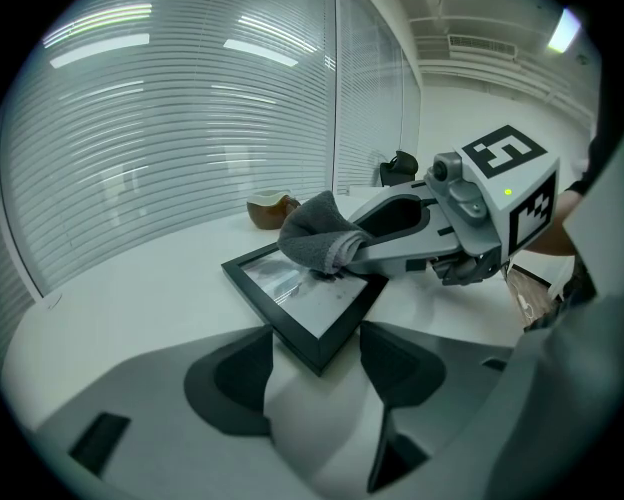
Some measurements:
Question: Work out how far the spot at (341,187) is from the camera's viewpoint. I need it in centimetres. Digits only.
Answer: 73.4

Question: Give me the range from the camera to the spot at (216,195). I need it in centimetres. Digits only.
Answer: 35.1

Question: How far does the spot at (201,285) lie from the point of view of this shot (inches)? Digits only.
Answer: 5.7

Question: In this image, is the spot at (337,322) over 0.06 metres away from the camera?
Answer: yes

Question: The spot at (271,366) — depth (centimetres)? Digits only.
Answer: 7.9

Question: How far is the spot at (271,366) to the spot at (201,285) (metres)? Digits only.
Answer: 0.123

